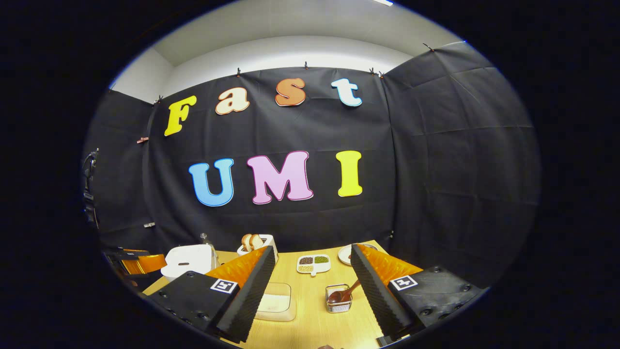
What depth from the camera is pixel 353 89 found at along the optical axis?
3.364 ft

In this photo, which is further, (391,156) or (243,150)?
(391,156)

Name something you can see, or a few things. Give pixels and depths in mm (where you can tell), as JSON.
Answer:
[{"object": "rice container", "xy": [276, 302]}, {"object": "spoon", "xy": [346, 293], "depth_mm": 314}]

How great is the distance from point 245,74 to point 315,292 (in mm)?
1507

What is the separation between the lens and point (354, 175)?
3.133ft

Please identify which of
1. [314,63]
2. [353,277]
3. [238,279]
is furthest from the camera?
[314,63]

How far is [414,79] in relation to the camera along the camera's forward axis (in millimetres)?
719

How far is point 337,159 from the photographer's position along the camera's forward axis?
94.0 cm

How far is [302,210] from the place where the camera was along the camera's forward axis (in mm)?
887

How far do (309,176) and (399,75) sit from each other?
4.014 feet

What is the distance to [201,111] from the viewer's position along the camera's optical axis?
751 mm

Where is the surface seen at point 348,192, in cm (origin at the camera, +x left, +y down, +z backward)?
(-23.3, 9.6, -94.1)

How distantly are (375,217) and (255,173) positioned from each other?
842mm

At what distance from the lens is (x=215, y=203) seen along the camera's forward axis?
0.78 m

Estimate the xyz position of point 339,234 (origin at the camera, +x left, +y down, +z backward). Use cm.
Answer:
(-18.4, 40.8, -92.2)

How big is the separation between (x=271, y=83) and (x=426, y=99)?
1.09m

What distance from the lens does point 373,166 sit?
3.239 ft
